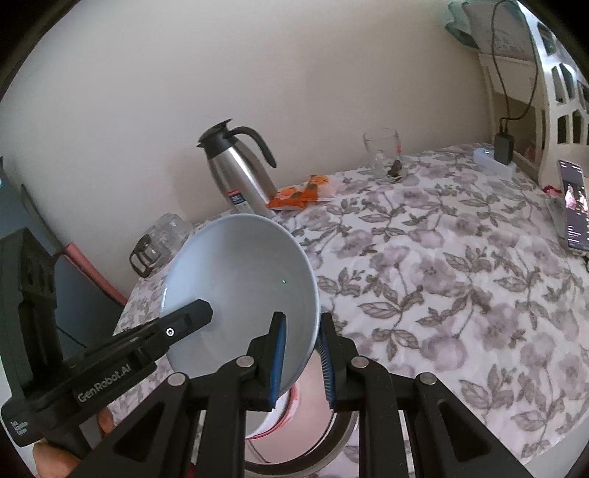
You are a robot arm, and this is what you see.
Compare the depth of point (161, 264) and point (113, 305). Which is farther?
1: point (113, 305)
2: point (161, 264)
1
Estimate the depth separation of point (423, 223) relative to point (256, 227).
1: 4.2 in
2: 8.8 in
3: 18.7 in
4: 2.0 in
2
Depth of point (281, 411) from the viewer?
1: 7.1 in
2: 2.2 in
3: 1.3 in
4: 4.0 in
1
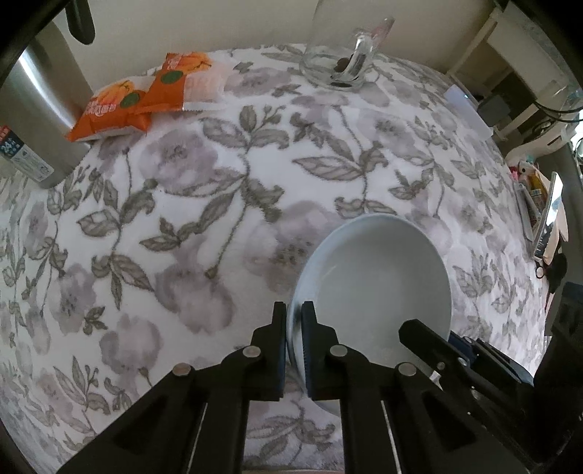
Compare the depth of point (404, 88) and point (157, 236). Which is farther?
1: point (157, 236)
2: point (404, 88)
2
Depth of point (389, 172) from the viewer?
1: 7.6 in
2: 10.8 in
1
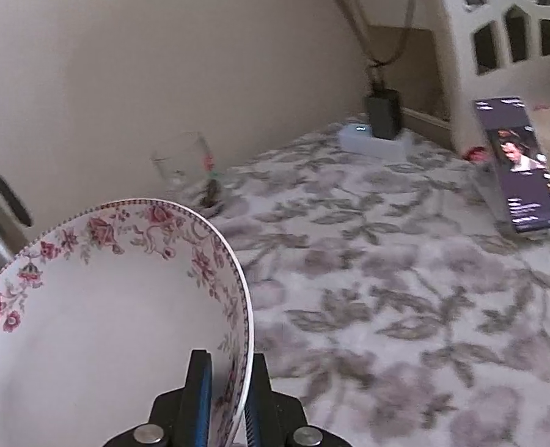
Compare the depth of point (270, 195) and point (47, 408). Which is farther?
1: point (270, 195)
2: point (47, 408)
1
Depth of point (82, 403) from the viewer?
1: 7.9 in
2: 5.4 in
2
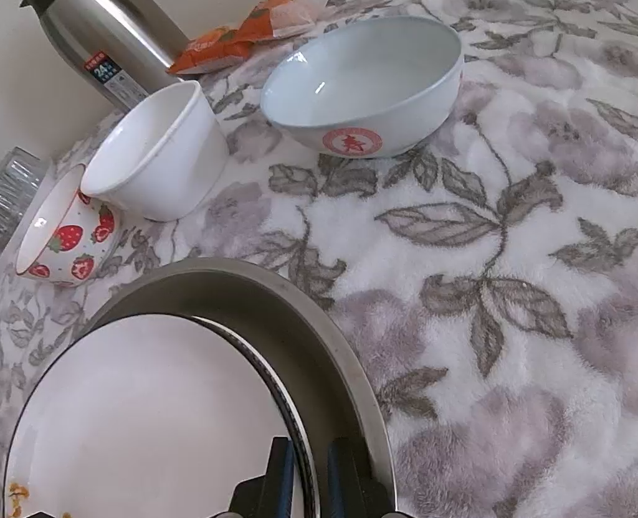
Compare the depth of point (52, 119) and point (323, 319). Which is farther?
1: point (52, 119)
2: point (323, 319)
1
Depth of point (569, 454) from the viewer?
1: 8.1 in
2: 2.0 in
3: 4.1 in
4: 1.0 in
3
